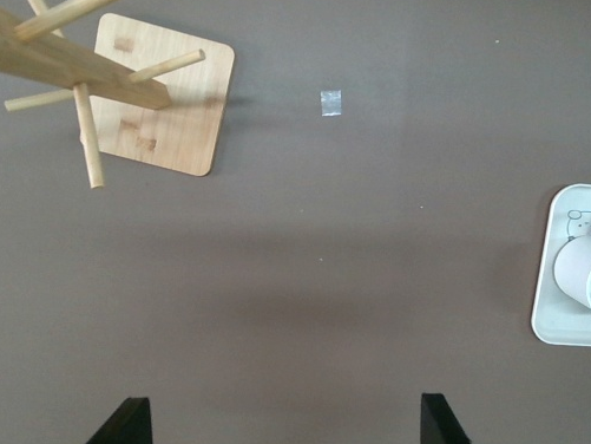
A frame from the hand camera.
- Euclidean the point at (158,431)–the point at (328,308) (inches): 11.7
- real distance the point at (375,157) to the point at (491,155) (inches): 5.9
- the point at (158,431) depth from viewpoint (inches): 25.2
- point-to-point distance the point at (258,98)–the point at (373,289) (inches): 11.2
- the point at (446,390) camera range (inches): 24.6
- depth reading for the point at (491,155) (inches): 22.5
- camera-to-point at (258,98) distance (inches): 22.3
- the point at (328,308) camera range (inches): 23.9
